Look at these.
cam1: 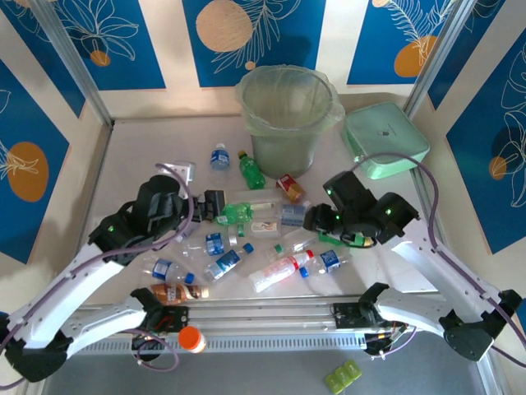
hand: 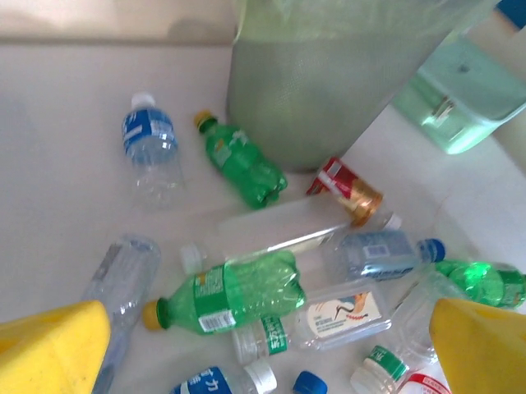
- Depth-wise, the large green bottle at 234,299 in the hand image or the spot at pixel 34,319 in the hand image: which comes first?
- Should be the spot at pixel 34,319 in the hand image.
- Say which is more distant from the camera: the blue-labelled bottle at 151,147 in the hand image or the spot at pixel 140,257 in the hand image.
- The blue-labelled bottle at 151,147 in the hand image is deeper.
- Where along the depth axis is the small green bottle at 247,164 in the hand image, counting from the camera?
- Its depth is about 409 millimeters.
